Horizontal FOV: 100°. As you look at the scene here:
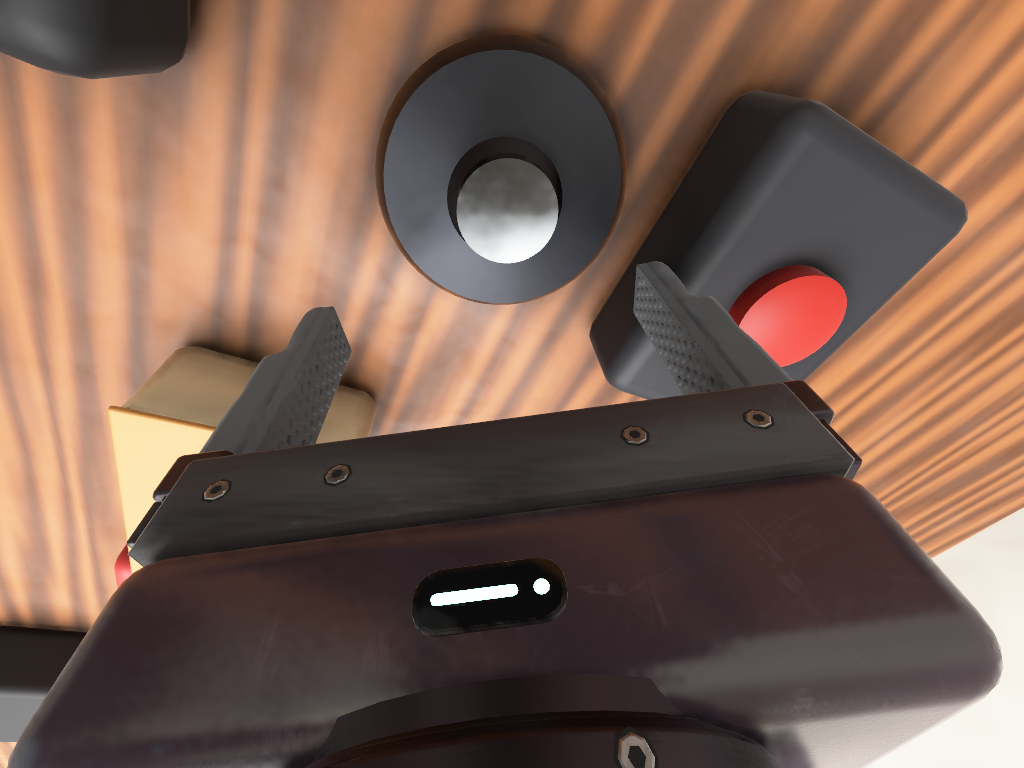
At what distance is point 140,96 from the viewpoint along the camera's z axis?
0.501 ft

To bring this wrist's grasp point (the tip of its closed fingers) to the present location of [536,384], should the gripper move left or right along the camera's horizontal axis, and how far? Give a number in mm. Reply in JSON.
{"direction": "right", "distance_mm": 23}

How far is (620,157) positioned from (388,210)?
92 mm

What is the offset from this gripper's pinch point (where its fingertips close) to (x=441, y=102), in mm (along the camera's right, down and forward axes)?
(-15, -68, -14)

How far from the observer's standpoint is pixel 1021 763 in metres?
1.564

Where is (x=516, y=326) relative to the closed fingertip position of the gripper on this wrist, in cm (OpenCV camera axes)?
(1.1, -0.2, 6.1)

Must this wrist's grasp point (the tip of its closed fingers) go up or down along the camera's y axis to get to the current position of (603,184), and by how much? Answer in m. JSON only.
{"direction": "up", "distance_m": 0.049}

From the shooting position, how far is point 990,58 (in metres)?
0.164

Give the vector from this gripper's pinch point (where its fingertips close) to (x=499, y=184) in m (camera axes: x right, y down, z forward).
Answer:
(0.005, -0.040, -0.015)

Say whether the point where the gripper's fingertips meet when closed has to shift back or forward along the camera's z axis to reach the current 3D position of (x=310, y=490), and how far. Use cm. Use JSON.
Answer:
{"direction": "back", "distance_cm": 9.0}

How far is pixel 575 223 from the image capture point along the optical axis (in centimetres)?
17.4

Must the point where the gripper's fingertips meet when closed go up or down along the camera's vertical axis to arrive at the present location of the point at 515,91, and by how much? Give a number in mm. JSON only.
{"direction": "up", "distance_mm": 71}

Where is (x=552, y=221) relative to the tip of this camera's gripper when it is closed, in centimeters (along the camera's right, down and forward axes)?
(2.3, -3.1, -0.5)

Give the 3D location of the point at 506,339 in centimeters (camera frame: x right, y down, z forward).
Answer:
(-0.3, -2.3, 22.7)

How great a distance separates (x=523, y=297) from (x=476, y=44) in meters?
0.092

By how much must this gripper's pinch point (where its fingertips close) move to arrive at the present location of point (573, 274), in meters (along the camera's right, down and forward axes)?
(0.036, -0.020, 0.030)

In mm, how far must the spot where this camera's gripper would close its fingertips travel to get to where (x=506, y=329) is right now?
62

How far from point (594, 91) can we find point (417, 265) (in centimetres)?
9.2

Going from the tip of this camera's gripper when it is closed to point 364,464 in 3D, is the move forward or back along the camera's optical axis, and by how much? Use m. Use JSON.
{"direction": "back", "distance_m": 0.087}

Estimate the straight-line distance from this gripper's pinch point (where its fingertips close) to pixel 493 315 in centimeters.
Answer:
5.7
